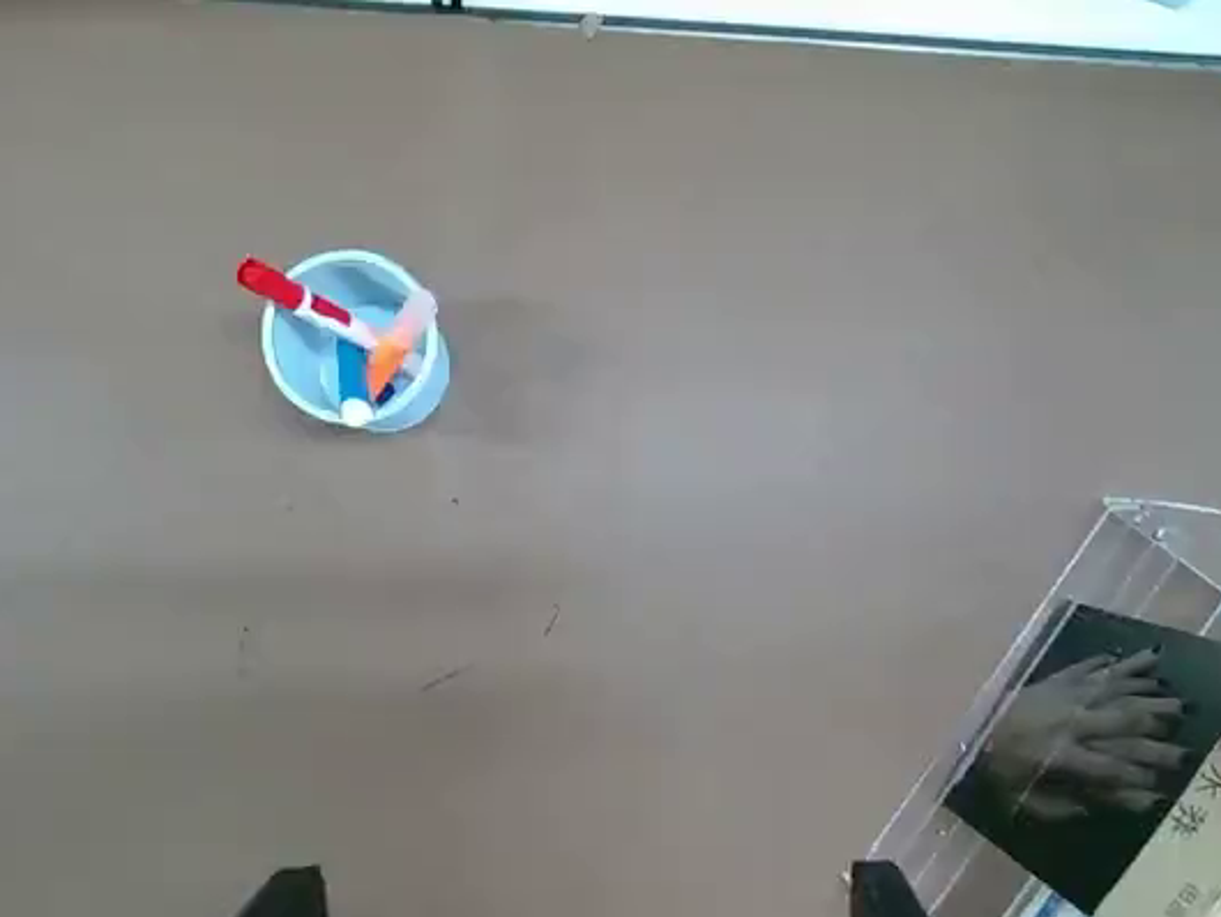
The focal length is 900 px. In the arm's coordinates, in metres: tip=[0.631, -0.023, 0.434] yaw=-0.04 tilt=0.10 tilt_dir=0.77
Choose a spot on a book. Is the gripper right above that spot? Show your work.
Book: pixel (1157, 766)
Going straight down, the gripper lands at: (589, 614)
Error right in the image: about 0.299 m
Error up in the image: about -0.071 m
Image right, in the arm's axes = (cos(yaw), sin(yaw)) = (cos(-0.04), sin(-0.04)) = (0.999, -0.040)
Image up, in the arm's axes = (-sin(yaw), cos(yaw)) = (0.040, 0.999)
Move = error right * image right + error up * image up = 0.299 * (0.999, -0.040) + (-0.071) * (0.040, 0.999) = (0.296, -0.083) m
Goal = tip + move = (0.631, -0.023) + (0.296, -0.083) = (0.927, -0.106) m
Length of the move = sqrt(0.296^2 + (-0.083)^2) = 0.307 m
Lined up (within 0.02 m)? 0.307 >= 0.02, so no
